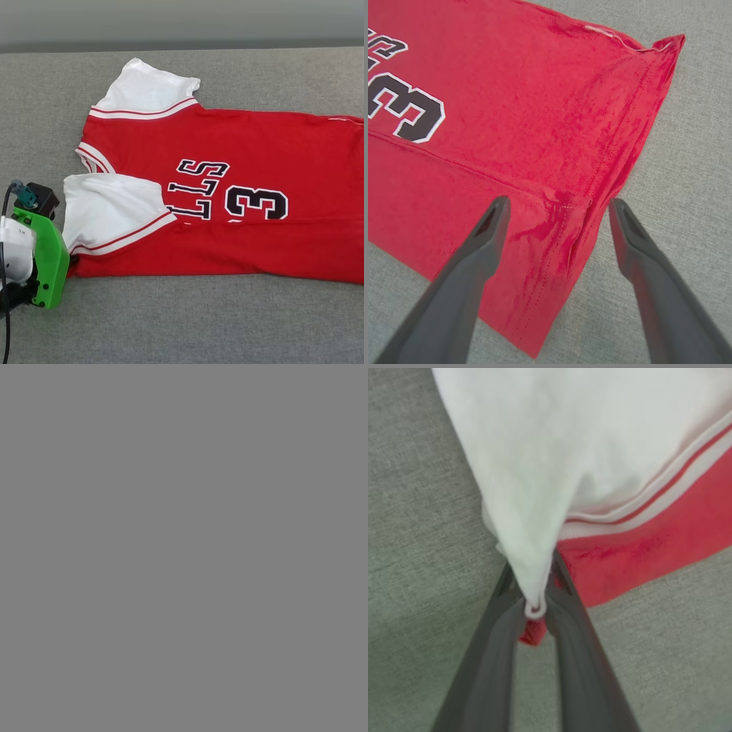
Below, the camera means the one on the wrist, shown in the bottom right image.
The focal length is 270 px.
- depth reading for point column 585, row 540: 10.1 cm
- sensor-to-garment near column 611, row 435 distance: 9.3 cm
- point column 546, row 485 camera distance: 9.1 cm
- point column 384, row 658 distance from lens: 9.7 cm
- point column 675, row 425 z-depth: 9.9 cm
